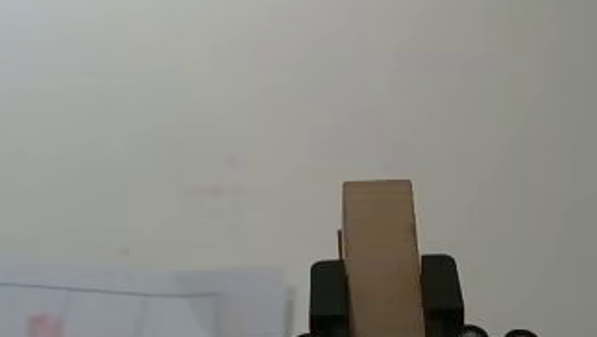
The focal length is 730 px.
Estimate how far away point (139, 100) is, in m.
0.38
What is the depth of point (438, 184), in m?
0.36
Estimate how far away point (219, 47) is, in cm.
41.6
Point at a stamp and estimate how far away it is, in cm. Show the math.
Position in the image: (379, 276)
Opposite edges: (348, 287), (420, 283)
Size in the image = sqrt((420 - 348)^2 + (287 - 283)^2) = 72 px
Real size ≈ 1.6 cm
Depth = focal length * real size / size in the image = 730 * 1.6 / 72 = 16.2 cm
